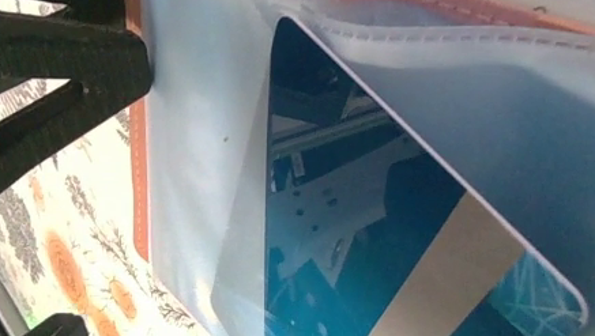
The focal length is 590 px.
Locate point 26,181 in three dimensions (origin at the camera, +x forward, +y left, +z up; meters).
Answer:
(0.266, 0.127, -0.006)

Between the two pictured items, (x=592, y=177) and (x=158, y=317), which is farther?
(x=158, y=317)

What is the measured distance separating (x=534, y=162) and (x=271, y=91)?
0.044 m

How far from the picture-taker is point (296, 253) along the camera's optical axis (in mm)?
101

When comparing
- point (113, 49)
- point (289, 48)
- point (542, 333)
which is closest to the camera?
point (542, 333)

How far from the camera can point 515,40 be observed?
0.253ft

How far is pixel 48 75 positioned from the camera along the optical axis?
4.53 inches

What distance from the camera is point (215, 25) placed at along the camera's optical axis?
0.366 ft

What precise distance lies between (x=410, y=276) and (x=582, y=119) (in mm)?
29

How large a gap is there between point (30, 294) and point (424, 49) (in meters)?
0.316

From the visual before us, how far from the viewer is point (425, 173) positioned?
0.074 meters

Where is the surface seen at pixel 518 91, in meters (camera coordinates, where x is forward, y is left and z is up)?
(0.077, -0.029, 0.010)

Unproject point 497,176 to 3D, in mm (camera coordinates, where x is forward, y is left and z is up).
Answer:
(81, -27, -1)

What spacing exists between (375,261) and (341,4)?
0.042m

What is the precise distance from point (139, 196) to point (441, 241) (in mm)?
105

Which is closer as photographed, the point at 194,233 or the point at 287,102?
the point at 287,102

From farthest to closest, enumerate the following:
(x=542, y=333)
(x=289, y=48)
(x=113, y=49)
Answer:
(x=113, y=49) > (x=289, y=48) > (x=542, y=333)

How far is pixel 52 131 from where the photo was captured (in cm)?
12.4

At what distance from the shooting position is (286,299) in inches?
4.19

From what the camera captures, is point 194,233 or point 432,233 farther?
point 194,233

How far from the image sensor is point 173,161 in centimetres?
13.5

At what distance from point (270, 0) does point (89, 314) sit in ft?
0.691

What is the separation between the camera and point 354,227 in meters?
0.087
